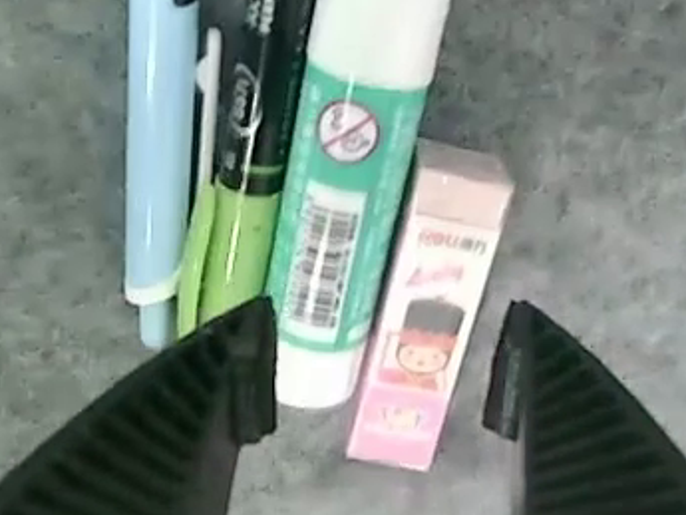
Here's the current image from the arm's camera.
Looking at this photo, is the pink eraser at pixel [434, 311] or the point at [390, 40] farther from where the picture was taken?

pink eraser at pixel [434, 311]

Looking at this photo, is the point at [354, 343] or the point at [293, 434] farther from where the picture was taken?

point at [293, 434]

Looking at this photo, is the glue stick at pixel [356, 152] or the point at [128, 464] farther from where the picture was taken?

glue stick at pixel [356, 152]

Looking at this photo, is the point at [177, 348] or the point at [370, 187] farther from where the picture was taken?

point at [370, 187]

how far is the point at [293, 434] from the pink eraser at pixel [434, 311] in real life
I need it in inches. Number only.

1.9

